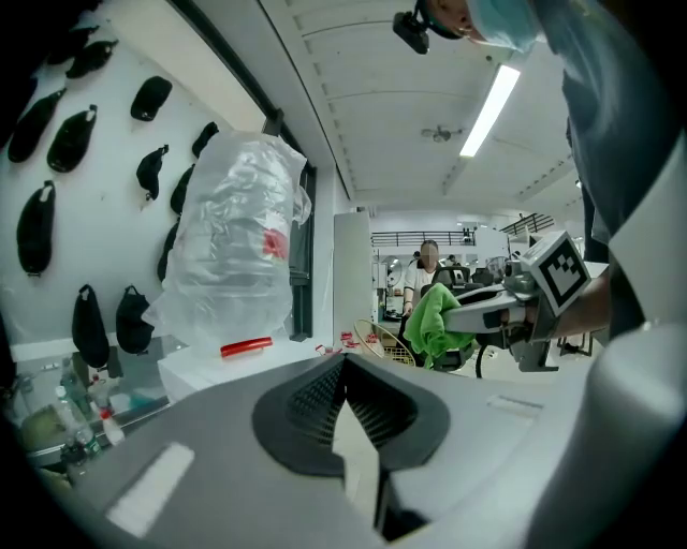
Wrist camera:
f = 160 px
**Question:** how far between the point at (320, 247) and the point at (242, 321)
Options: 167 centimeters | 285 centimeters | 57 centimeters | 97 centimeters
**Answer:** 167 centimeters

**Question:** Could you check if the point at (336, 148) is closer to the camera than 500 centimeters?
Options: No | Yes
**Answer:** Yes

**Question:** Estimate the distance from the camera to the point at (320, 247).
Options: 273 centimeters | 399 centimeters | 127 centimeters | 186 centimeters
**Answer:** 186 centimeters

